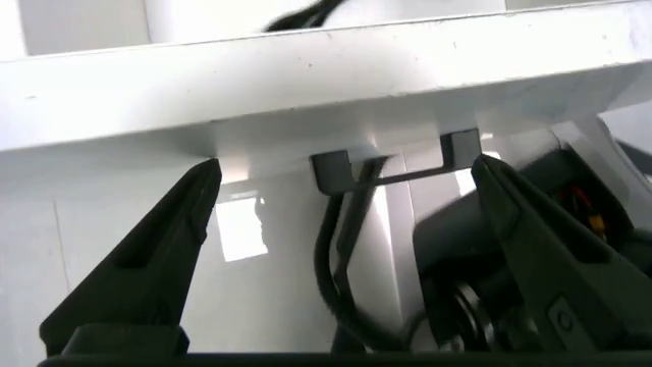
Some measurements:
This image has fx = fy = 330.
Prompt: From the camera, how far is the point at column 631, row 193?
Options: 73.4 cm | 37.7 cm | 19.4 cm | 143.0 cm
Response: 37.7 cm

